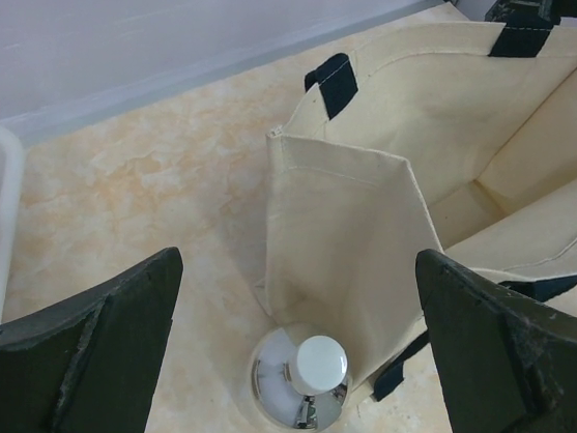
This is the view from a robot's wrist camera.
Depth estimate for the bag near x=374, y=177, please.
Answer: 21.8 centimetres
Is the spot at pixel x=34, y=247 set back farther from the camera than the spot at pixel x=202, y=22? Write 1 for yes and 0 for no.
Answer: 0
Is the separation between the spot at pixel x=50, y=9 and the camera under 20 centimetres? Write 1 for yes and 0 for no.
Answer: 0
From where this photo was taken, how far away is the spot at pixel x=410, y=1?
Answer: 72.0 centimetres
From the camera, how far is the spot at pixel x=146, y=175?
Answer: 45.3 centimetres
